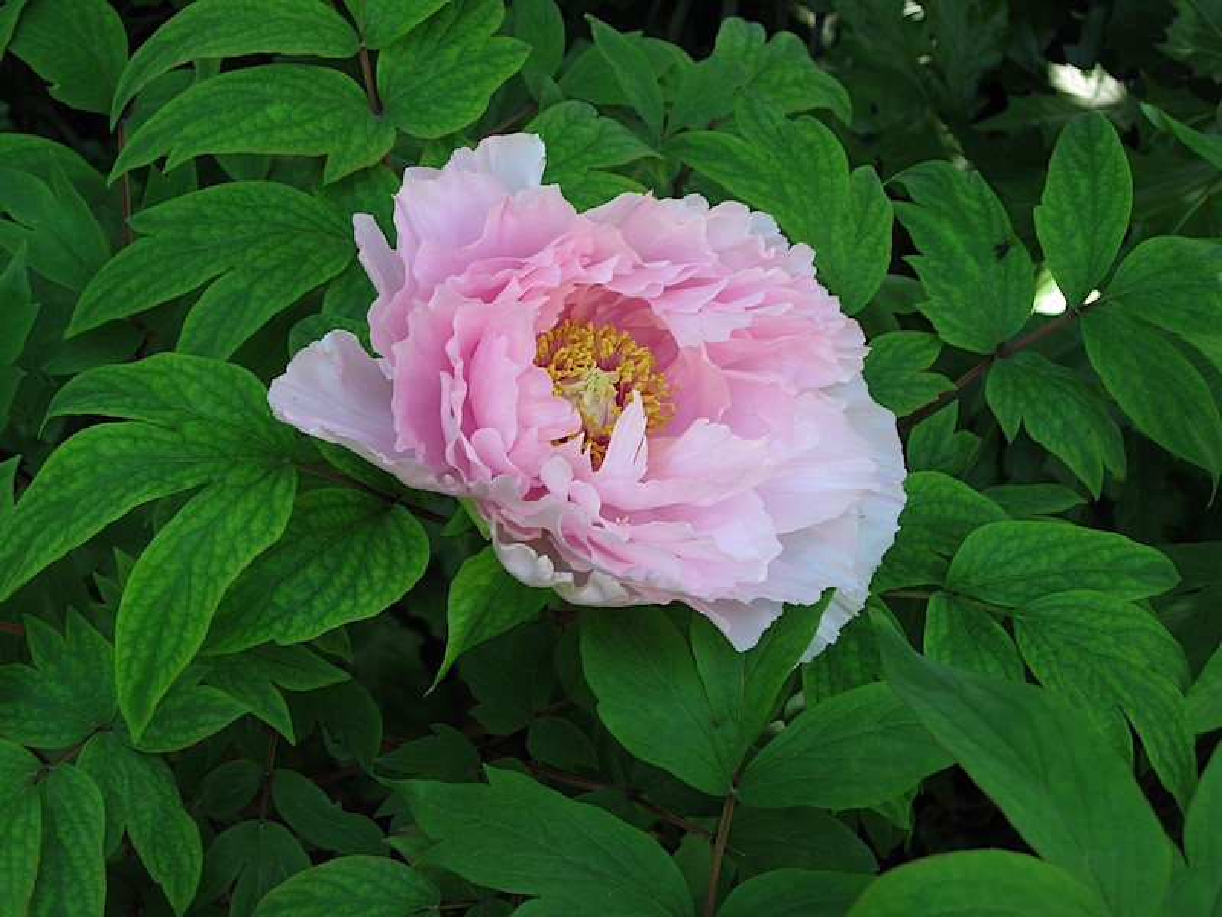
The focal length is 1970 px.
Prompt: is the flower center thinner than 17 millimeters across
Return a boolean.
Response: False

Prompt: Depth estimate for the pink bloom with white edges, please. (Unit: millimeters) A rough figure will do. Digits only.
Response: 558

Prompt: For this image, determine the depth of the flower center. (Unit: millimeters) A rough figure will do. Digits only.
Response: 547

Prompt: For this image, determine the depth of the green leaflet at pixel 266,119. (Unit: millimeters) A rough figure will do. Digits only.
Response: 565

